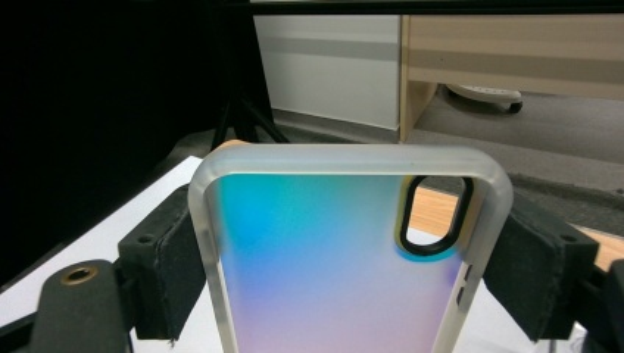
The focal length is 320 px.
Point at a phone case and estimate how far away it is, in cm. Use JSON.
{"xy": [324, 286], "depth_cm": 8.4}
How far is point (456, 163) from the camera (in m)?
0.067
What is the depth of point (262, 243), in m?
0.077
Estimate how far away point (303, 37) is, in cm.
150.7
